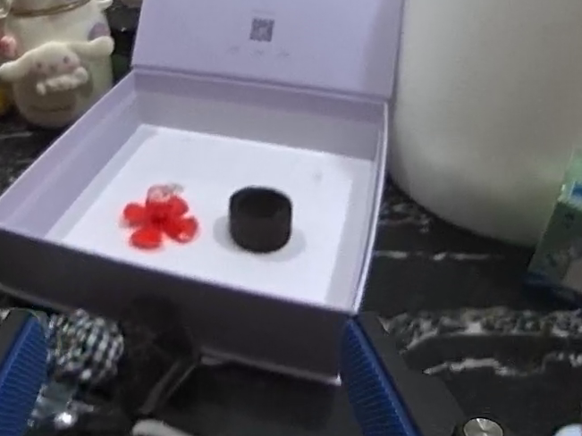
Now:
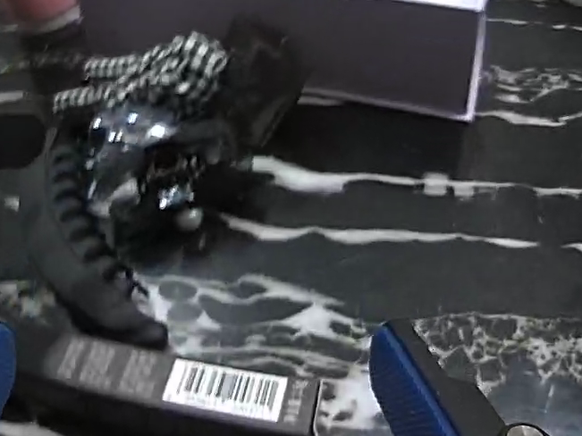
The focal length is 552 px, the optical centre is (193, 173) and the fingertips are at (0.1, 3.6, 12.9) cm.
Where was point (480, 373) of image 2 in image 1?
out of view
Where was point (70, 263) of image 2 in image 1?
out of view
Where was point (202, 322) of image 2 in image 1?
out of view
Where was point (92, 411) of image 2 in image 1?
out of view
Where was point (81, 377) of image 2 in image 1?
out of view
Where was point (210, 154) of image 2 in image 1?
out of view
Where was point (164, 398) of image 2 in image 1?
out of view
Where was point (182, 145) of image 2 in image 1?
[88, 434]
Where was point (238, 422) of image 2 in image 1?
out of view
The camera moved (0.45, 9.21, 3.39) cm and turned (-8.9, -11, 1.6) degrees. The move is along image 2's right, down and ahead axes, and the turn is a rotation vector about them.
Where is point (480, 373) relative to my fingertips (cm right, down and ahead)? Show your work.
In image 1: out of view, so can't triangulate
Depth by eye ≈ 15.2 cm
Right of the camera ≈ 9.3 cm
Down from the camera ≈ 6.4 cm
From the fingertips = (right, down, depth) − fingertips = (9.3, 6.4, 15.2) − (0.1, 3.6, 12.9) = (9.2, 2.8, 2.3) cm
Between the fingers? no
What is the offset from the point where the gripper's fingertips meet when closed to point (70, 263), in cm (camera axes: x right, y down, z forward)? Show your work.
In image 1: out of view, so can't triangulate
Depth by eye ≈ 19.7 cm
Right of the camera = (x − centre x) × depth ÷ focal length = (70 − 193) × 19.7 ÷ 552 = -4.4 cm
Down from the camera = (y − centre y) × depth ÷ focal length = (263 − 173) × 19.7 ÷ 552 = 3.2 cm
From the fingertips = (right, down, depth) − fingertips = (-4.4, 3.2, 19.7) − (0.1, 3.6, 12.9) = (-4.5, -0.4, 6.8) cm
Between the fingers? no
